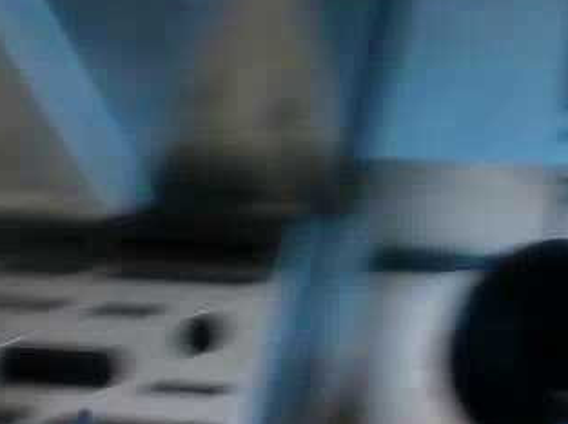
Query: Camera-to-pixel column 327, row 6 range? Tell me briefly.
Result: Roughly 40.2 cm.
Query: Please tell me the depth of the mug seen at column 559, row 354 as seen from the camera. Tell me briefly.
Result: 42.0 cm.
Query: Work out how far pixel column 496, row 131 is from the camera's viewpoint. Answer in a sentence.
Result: Its depth is about 44.0 cm.
